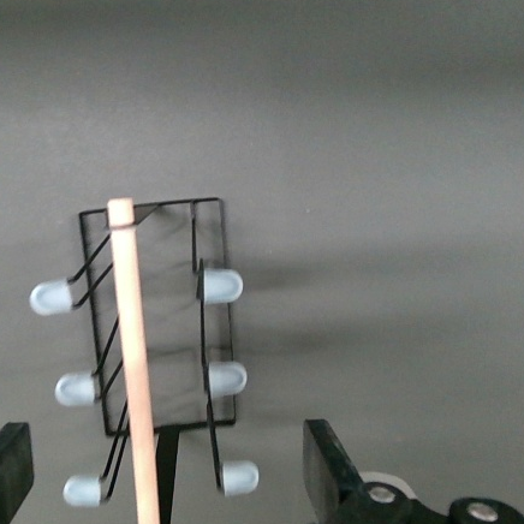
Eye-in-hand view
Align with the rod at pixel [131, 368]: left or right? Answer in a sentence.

Compared with the jaws, the rod at pixel [131, 368] is off to the left.

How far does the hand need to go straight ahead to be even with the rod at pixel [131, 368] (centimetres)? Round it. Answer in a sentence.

Along where the gripper points, the separation between its tips and the rod at pixel [131, 368] is 9 cm.

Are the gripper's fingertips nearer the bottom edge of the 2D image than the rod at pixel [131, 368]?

Yes.

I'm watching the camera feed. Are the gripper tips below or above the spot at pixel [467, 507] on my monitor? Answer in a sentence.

In the photo, the gripper tips are above the spot at pixel [467, 507].

